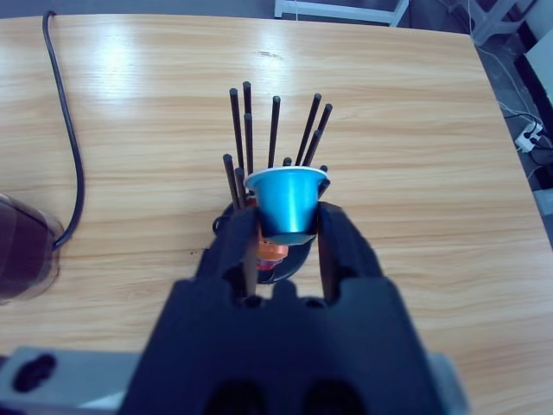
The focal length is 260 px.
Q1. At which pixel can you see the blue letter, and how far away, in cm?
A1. no blue letter visible

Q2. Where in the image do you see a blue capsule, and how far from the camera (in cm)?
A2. 286,201, 10 cm

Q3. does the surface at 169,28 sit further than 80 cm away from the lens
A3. no

